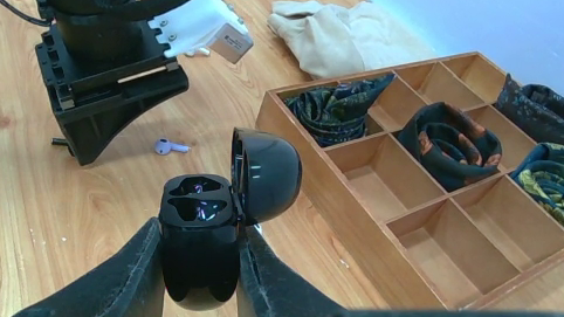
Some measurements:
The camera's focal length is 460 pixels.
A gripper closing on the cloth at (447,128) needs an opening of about 83 millimetres.
